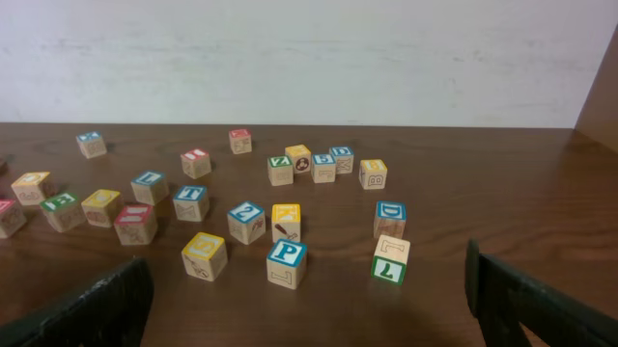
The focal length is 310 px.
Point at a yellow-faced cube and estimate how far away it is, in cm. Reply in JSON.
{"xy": [372, 173], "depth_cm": 42.6}
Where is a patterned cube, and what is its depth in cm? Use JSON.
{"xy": [245, 216], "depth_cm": 33.4}
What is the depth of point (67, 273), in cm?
30.3
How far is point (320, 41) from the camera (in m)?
0.553
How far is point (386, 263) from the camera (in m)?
0.294
